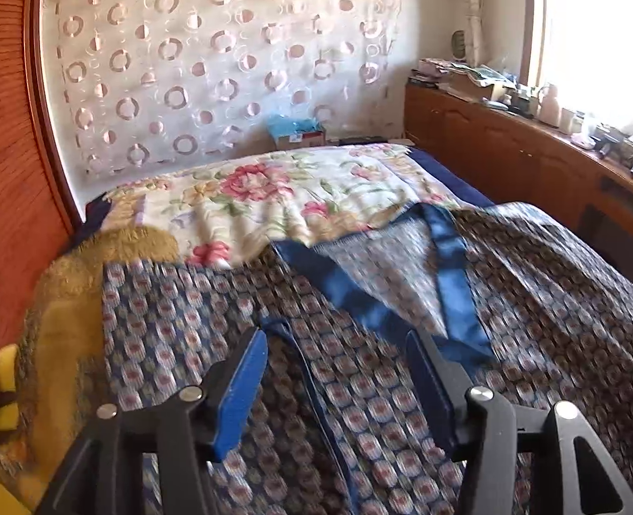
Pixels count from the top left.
The scene depth at point (468, 225) is 13.9 in.
The scene depth at point (450, 501) is 5.1 in.
The scene depth at point (96, 156) is 57.6 in.
The scene depth at point (329, 78) is 66.1 in.
